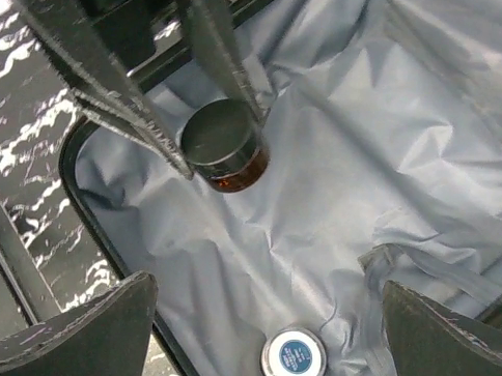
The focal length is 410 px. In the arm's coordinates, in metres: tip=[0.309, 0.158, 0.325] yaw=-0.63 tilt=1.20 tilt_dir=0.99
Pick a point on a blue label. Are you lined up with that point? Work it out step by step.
Blue label: at (294, 359)
Spot straight below the gripper: (301, 346)
Offset right in the picture: about -0.008 m
Offset up in the picture: about -0.012 m
Picture right, in the arm's axes = (cos(yaw), sin(yaw)) = (cos(-0.63), sin(-0.63)) = (0.808, -0.589)
Picture up, in the arm's axes = (-sin(yaw), cos(yaw)) = (0.589, 0.808)
Move = offset right * picture right + offset up * picture up = -0.008 * (0.808, -0.589) + (-0.012) * (0.589, 0.808) = (-0.014, -0.005) m
New position = tip + move = (0.309, 0.158) + (-0.014, -0.005) = (0.295, 0.153) m
Distance to move = sqrt((-0.014)^2 + (-0.005)^2) = 0.015 m
Lined up (within 0.02 m)? 0.015 < 0.02, so yes
